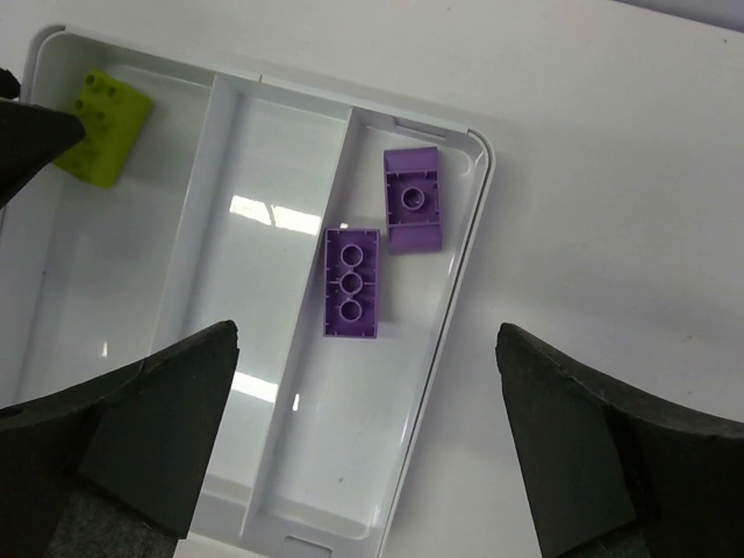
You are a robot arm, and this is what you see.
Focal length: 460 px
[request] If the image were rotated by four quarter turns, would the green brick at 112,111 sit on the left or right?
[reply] left
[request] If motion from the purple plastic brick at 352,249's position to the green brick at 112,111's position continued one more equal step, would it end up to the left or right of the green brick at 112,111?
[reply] left
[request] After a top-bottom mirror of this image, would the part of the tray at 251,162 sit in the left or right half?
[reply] left
